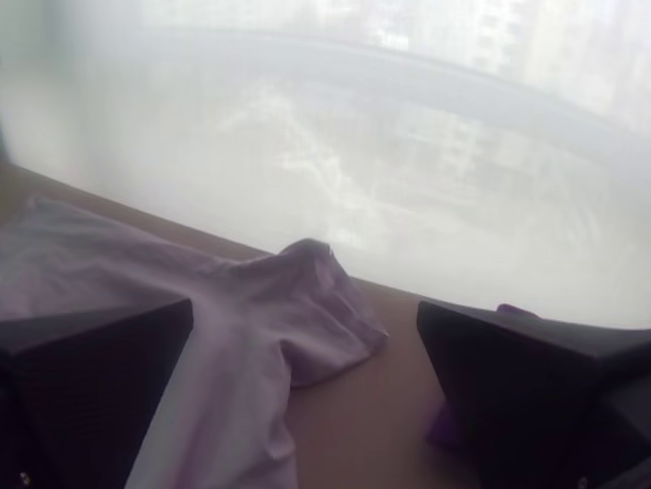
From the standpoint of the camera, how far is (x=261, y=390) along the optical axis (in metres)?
0.324

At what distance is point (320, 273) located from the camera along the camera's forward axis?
0.430 m

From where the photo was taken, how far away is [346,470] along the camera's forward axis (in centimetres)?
27.8

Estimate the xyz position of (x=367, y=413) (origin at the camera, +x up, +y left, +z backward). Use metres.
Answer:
(-0.161, -0.041, -0.318)

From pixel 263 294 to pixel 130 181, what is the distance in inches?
22.45

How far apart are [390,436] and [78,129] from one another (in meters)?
0.898

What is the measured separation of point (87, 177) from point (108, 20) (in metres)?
0.456

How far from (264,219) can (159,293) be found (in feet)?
1.150

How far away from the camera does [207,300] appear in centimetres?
38.9

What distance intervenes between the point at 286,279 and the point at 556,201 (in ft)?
1.443

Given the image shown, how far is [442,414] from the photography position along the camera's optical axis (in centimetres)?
28.1

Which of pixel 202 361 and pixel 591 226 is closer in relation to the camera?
pixel 202 361

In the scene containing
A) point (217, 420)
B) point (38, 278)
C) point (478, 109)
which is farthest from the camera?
point (478, 109)

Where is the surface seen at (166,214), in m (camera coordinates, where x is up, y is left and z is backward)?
(0.065, 0.373, -0.791)

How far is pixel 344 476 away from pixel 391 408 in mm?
82

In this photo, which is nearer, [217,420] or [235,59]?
[217,420]

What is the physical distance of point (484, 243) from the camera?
0.600 metres

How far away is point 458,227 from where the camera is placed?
0.597m

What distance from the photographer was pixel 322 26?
0.450 meters

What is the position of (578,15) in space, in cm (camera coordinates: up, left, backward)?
(28.3, -33.4, -30.9)

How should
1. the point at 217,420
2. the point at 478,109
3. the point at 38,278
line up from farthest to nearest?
the point at 478,109 > the point at 38,278 > the point at 217,420

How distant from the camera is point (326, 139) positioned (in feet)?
1.875
